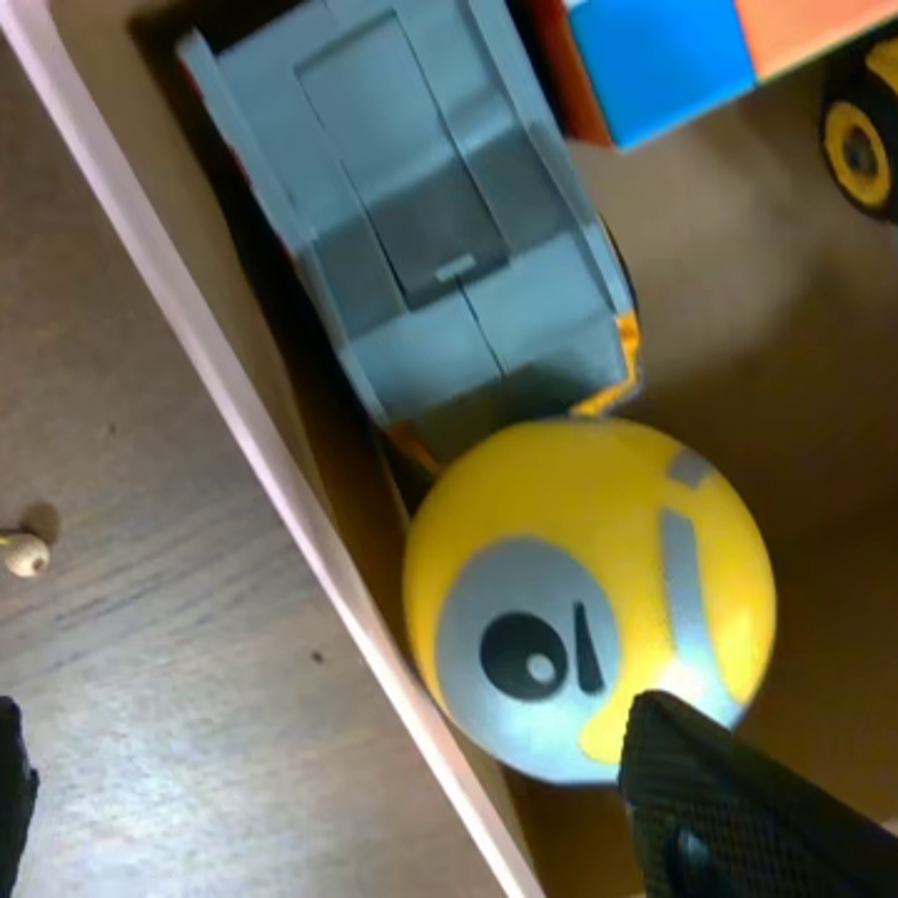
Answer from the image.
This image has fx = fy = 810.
> Suppose the frame were flipped horizontally; would the grey toy at pixel 405,203 then be leftward of the one-eyed yellow ball at pixel 589,599?
A: no
B: yes
A: no
> To get the one-eyed yellow ball at pixel 589,599 sliding away from the grey toy at pixel 405,203, which side of it do I hit, right or left, camera view?
A: left
B: right
A: left
